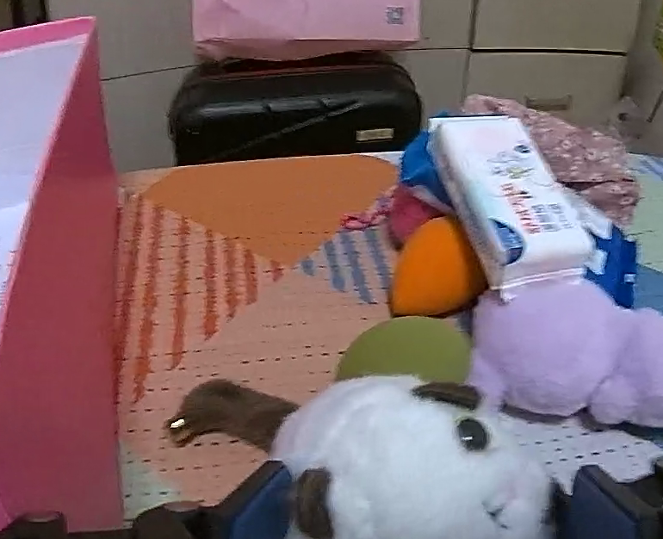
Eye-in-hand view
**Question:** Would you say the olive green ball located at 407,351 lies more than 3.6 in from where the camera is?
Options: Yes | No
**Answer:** Yes

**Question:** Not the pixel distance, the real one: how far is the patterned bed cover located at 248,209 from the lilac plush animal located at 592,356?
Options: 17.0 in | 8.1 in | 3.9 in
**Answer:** 8.1 in

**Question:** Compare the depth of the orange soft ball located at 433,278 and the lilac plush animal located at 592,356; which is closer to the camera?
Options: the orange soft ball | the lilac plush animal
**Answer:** the lilac plush animal

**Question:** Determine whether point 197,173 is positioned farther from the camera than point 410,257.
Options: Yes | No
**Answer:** Yes

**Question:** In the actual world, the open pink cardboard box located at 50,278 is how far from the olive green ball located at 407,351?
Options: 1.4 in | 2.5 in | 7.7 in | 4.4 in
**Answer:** 4.4 in

